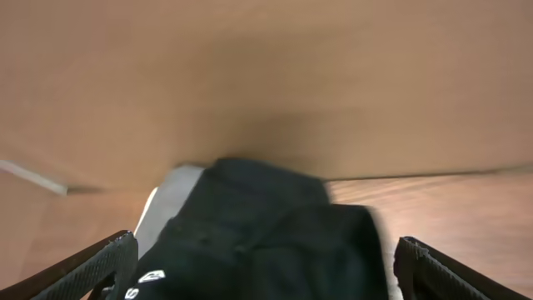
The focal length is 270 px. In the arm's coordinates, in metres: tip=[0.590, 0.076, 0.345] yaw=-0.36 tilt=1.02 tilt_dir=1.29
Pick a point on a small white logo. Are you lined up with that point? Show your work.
Small white logo: at (154, 275)
Spot straight below the gripper: (289, 291)
Gap right in the picture ≈ -0.138 m
Gap up in the picture ≈ 0.013 m
Picture right, in the arm's axes = (cos(yaw), sin(yaw)) = (cos(-0.36), sin(-0.36)) = (0.936, -0.352)
Picture up, in the arm's axes = (-sin(yaw), cos(yaw)) = (0.352, 0.936)
Move = gap right × picture right + gap up × picture up = -0.138 × (0.936, -0.352) + 0.013 × (0.352, 0.936) = (-0.125, 0.061) m
New position = tip + move = (0.590, 0.076) + (-0.125, 0.061) = (0.465, 0.137) m
Distance to move = √((-0.125)² + 0.061²) = 0.139 m
Lined up (within 0.02 m)? 0.139 ≥ 0.02, so no
